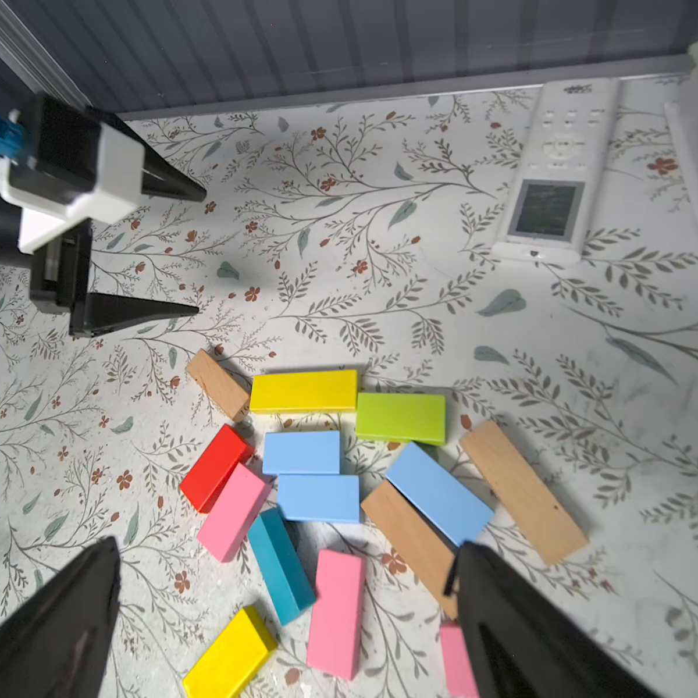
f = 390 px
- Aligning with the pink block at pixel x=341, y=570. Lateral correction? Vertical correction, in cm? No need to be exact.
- 3 centimeters to the right, 14 centimeters down.
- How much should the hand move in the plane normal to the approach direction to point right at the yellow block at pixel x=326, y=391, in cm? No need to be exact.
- 2 centimeters to the right, 8 centimeters down.
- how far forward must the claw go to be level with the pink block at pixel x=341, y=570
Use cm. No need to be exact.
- 10 centimeters.
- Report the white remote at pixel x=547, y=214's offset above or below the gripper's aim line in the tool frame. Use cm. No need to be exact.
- 4 centimeters up.
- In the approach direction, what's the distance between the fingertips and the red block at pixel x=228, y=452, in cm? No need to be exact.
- 18 centimeters.
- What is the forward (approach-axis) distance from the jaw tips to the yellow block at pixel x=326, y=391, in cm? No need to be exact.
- 19 centimeters.
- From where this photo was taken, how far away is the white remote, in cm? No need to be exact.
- 28 centimeters.
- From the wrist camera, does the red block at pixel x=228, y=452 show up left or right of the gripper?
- Left.
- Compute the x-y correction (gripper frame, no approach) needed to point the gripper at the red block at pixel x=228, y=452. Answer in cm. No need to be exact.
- 5 centimeters to the left, 13 centimeters down.
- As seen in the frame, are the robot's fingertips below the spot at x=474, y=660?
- No.
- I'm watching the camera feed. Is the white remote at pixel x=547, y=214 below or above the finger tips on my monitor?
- Above.
